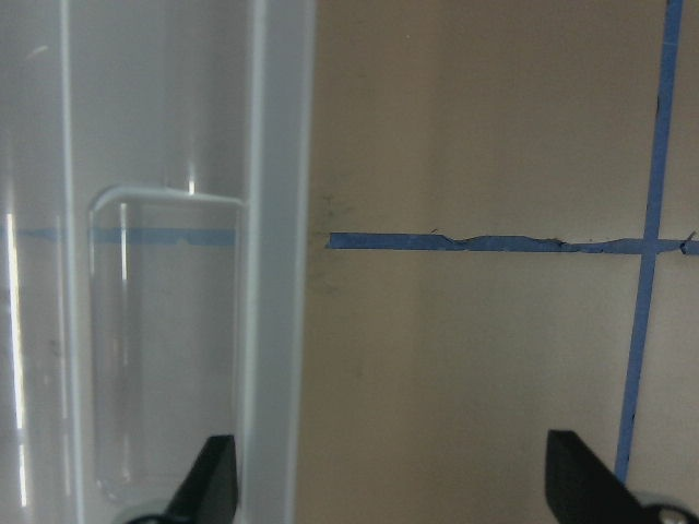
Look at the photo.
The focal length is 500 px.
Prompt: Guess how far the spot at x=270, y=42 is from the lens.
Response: 11.7 in

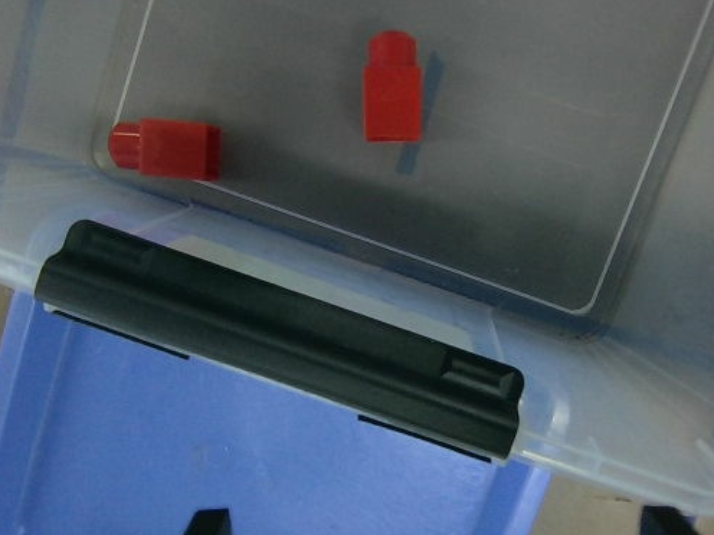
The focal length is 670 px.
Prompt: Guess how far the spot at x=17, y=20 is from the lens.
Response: 15.9 in

